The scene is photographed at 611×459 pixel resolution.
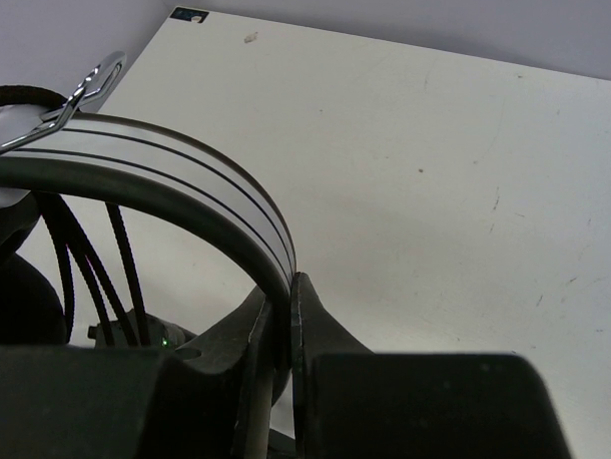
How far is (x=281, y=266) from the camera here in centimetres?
11.6

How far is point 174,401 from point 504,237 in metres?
0.535

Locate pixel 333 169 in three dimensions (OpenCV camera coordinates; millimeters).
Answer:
(43, -93, 618)

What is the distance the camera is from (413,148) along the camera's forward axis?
1.933 ft

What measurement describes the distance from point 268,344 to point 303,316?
0.019m

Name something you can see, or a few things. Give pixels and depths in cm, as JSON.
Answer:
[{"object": "headband", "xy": [233, 206], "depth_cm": 10.5}]

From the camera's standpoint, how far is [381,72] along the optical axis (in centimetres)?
66.3

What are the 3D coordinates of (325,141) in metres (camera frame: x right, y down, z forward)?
(0.032, -0.143, 0.644)

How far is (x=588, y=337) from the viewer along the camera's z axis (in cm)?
43.0

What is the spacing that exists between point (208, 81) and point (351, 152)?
14.23 inches

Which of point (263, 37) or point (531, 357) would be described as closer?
point (531, 357)

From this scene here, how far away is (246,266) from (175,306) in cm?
54.7

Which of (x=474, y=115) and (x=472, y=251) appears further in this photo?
(x=474, y=115)

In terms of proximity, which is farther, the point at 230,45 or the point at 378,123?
the point at 230,45

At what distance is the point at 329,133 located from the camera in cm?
64.8

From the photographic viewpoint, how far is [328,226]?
22.92 inches

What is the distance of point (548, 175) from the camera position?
1.681 ft

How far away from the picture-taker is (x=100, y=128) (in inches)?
3.91
